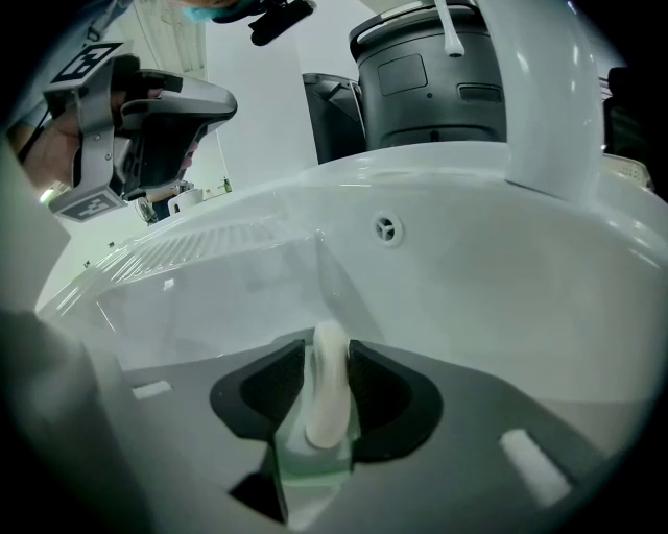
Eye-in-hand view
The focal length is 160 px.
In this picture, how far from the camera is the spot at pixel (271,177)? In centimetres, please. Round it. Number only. 34
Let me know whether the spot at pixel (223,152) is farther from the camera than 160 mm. Yes.
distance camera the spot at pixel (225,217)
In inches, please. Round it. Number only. 10
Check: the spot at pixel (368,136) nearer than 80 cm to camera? Yes.
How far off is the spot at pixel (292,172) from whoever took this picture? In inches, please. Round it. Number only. 14
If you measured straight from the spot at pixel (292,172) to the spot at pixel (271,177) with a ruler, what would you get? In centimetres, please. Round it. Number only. 6
